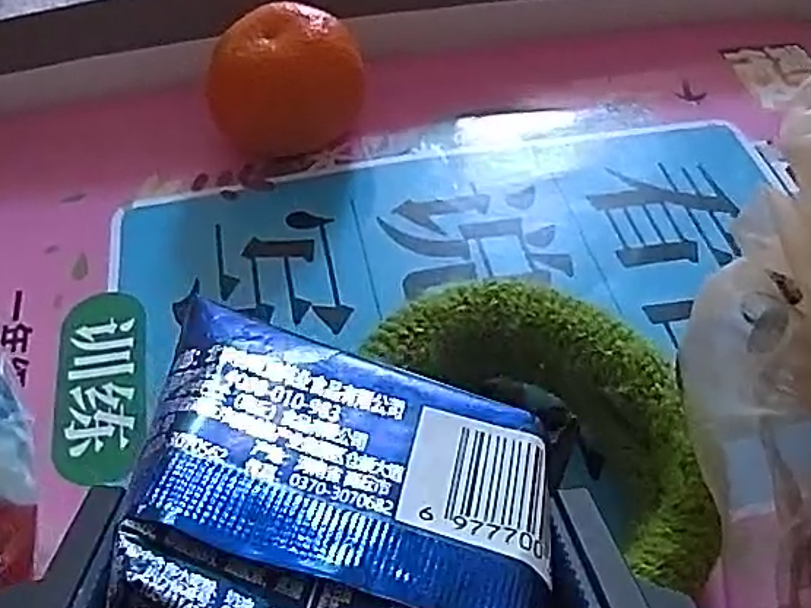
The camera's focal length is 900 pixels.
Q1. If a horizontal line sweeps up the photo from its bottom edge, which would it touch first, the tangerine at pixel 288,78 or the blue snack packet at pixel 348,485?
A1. The blue snack packet

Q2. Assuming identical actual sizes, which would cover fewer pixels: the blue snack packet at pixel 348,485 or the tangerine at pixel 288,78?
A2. The tangerine

